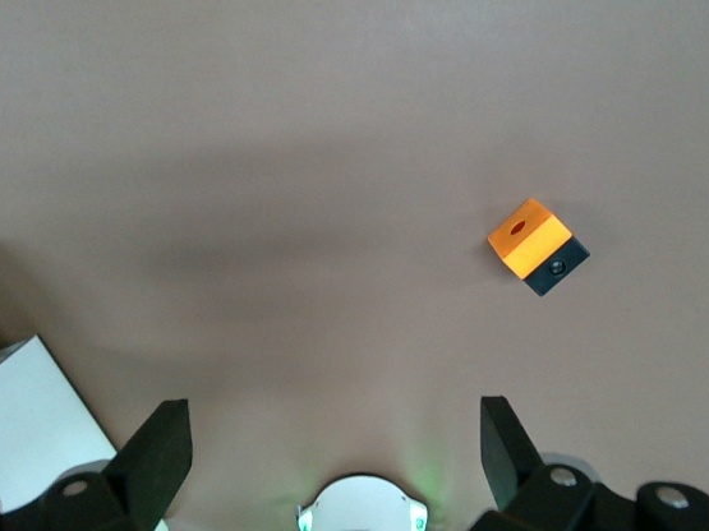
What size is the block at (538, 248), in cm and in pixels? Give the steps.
Real size ≈ 9.1 cm
Edges: (509, 217), (564, 276)
Size in the image = sqrt((564 - 509)^2 + (276 - 217)^2) = 81 px
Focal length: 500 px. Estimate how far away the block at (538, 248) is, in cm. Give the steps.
Depth = focal length * real size / size in the image = 500 * 9.1 / 81 = 56.2 cm
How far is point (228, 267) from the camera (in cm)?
60.9
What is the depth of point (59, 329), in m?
0.63
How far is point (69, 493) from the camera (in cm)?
10.5
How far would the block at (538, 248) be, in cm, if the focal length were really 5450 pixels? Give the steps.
Depth = focal length * real size / size in the image = 5450 * 9.1 / 81 = 612.3 cm
